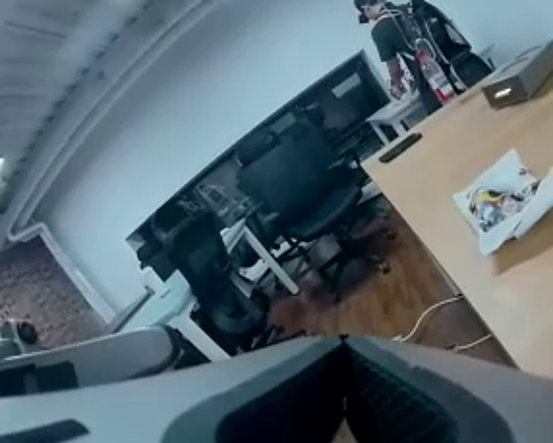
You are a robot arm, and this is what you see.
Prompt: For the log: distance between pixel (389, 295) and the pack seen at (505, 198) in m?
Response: 1.40 m.

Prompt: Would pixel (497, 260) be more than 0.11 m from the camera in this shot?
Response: Yep.

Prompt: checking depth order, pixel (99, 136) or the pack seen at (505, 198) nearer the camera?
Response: The pack seen at (505, 198).

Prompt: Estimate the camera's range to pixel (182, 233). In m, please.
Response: 1.42 m.

